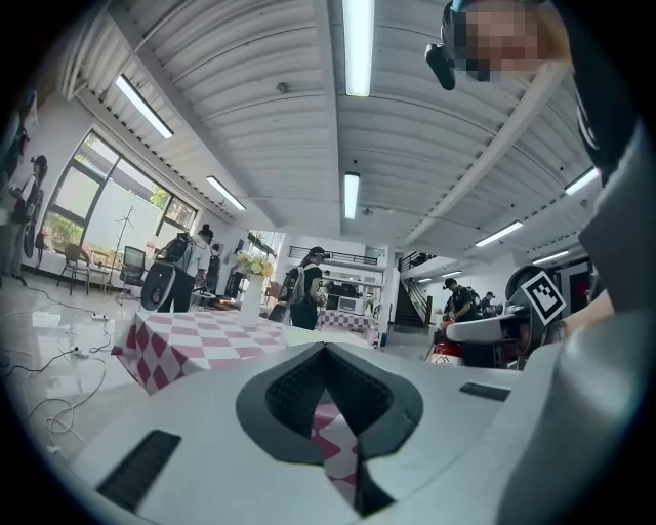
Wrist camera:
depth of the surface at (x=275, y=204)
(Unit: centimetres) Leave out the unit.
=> 366.0
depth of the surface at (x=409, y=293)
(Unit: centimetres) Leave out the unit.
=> 504.1
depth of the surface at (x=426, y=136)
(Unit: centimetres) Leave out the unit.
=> 140.9
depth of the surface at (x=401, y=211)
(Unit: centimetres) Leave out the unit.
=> 279.1
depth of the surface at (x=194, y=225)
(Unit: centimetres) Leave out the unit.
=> 352.1
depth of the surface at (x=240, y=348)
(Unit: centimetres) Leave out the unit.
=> 39.4
